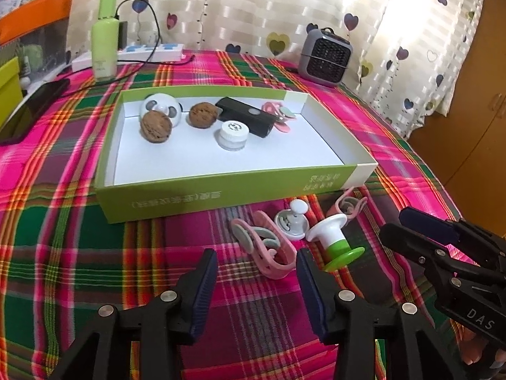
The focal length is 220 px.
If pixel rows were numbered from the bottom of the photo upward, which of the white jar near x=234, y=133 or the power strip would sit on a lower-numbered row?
the white jar
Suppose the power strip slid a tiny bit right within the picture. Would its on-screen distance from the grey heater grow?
no
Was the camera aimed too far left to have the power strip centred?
no
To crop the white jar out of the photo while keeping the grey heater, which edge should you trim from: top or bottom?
bottom
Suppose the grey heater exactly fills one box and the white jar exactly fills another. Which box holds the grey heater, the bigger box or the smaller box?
the bigger box
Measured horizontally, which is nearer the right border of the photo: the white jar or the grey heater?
the grey heater
